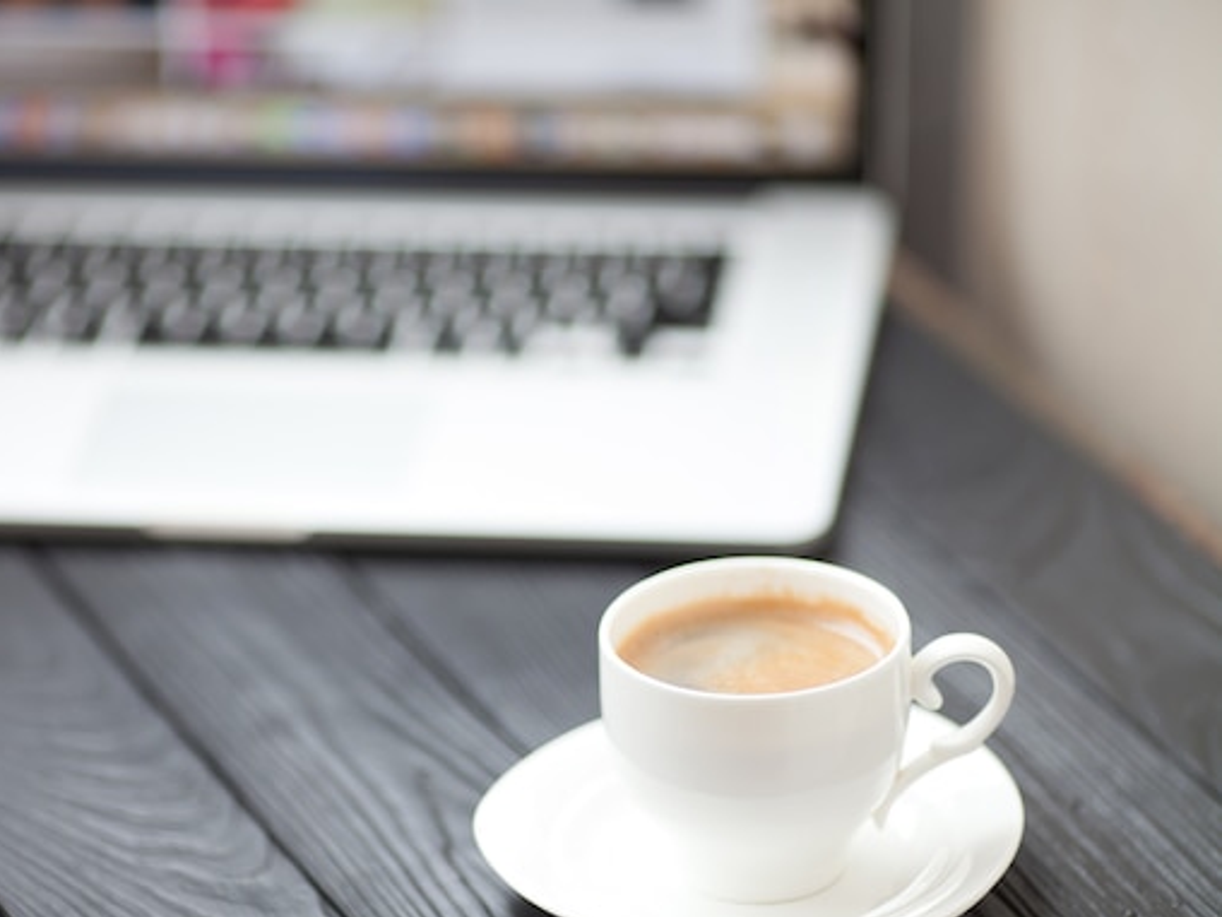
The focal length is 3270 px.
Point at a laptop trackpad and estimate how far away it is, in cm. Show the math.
Position in the image: (251, 441)
Edges: (85, 446), (417, 439)
Size in the image = sqrt((417 - 85)^2 + (446 - 439)^2) = 332 px
Actual size: about 10.9 cm
Depth = focal length * actual size / size in the image = 3270 * 10.9 / 332 = 107.4 cm
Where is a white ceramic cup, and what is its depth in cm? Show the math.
Position in the image: (778, 747)
Edges: (624, 771), (1009, 679)
Size in the image = sqrt((1009 - 624)^2 + (771 - 679)^2) = 396 px
Actual size: about 9.9 cm
Depth = focal length * actual size / size in the image = 3270 * 9.9 / 396 = 81.8 cm
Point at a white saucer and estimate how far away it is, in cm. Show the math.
Position in the image: (653, 901)
Edges: (479, 848), (1009, 862)
Size in the image = sqrt((1009 - 479)^2 + (862 - 848)^2) = 530 px
Actual size: about 13.9 cm
Depth = focal length * actual size / size in the image = 3270 * 13.9 / 530 = 85.8 cm
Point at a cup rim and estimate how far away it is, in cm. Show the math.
Position in the image: (754, 566)
Edges: (600, 624), (908, 617)
Size in the image = sqrt((908 - 600)^2 + (624 - 617)^2) = 308 px
Actual size: about 7.9 cm
Depth = focal length * actual size / size in the image = 3270 * 7.9 / 308 = 83.9 cm
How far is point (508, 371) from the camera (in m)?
1.106
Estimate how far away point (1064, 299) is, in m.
1.143
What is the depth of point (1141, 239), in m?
1.075
